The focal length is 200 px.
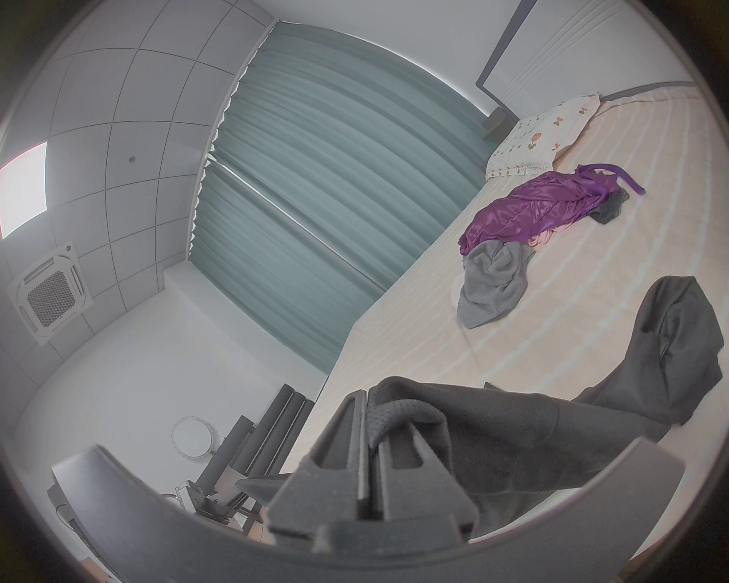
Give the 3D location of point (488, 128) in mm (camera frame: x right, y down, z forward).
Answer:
(914, -1197, 1028)

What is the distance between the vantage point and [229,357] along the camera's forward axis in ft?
7.463

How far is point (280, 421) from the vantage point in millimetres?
1937

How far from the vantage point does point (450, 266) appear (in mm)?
761

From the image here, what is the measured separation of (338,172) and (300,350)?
2.237 meters

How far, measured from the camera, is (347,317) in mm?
2130

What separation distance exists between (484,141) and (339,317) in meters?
2.126

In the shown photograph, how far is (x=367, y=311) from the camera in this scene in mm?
1605

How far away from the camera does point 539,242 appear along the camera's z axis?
361 millimetres

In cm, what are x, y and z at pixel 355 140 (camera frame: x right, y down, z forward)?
(-6.8, -120.0, 132.1)

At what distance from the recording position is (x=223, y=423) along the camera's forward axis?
5.764 feet

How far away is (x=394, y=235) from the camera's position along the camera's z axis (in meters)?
1.619

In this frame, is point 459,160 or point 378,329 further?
point 459,160

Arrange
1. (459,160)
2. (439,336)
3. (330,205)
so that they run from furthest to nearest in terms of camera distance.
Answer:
1. (330,205)
2. (459,160)
3. (439,336)

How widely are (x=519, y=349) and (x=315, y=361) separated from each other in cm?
270.1

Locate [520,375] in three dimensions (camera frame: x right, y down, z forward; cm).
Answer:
(24.4, 13.1, 24.1)

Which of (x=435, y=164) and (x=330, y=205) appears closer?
(x=435, y=164)

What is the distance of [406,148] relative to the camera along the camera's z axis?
127.8 centimetres

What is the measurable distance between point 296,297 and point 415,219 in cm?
152.1

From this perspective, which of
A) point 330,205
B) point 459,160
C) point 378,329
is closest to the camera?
point 378,329

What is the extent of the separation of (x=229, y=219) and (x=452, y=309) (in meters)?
2.448

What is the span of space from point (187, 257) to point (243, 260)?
4.301 ft
